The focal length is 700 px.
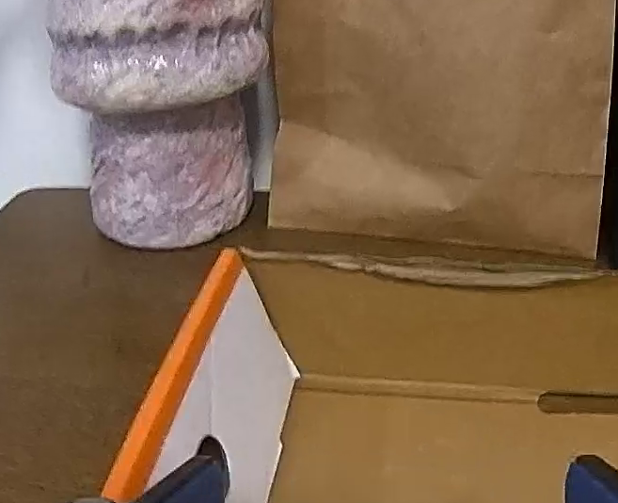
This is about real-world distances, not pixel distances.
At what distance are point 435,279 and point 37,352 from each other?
207 millimetres

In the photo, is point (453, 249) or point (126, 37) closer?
point (126, 37)

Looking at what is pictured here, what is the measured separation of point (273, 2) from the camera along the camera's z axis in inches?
16.20

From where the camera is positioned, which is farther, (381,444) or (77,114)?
(77,114)

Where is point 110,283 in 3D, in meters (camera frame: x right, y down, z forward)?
(-0.116, 0.018, 0.398)

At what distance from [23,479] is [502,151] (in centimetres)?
30.5

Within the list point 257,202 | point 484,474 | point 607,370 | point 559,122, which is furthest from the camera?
point 257,202

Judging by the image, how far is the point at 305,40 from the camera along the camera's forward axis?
0.412m

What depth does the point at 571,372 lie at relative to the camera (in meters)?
0.287

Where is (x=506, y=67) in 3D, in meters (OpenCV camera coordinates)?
(0.109, -0.105, 0.375)

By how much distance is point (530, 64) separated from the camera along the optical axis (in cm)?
37.2

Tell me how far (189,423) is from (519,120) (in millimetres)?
265

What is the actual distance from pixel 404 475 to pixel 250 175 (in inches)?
9.85

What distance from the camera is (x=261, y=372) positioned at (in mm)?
276

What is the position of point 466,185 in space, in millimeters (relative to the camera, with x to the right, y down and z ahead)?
(92, -39, 405)

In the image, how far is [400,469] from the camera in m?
0.265

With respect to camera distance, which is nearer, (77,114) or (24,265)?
(24,265)

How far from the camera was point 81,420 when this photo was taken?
0.299 meters

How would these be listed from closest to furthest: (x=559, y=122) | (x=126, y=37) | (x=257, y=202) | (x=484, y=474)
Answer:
(x=484, y=474), (x=126, y=37), (x=559, y=122), (x=257, y=202)

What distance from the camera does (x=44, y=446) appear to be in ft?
0.932

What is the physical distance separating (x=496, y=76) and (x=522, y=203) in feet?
0.253

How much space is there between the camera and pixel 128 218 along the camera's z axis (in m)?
0.420

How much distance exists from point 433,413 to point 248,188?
215 millimetres
